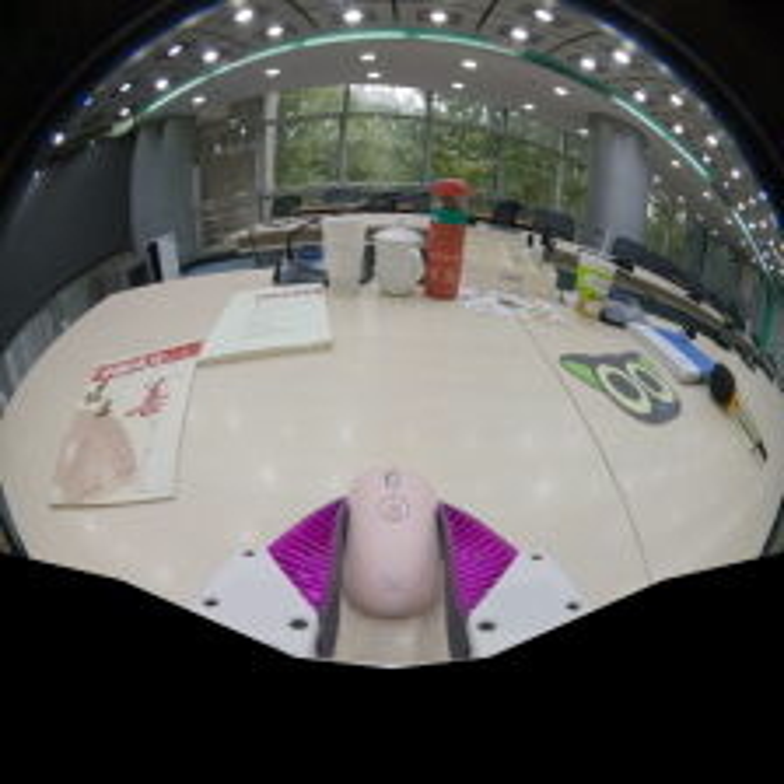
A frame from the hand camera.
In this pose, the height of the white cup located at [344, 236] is 13 cm.
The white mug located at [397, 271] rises 9 cm from the table.
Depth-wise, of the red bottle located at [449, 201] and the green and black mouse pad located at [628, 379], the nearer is the green and black mouse pad.
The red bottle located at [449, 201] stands 21 cm high.
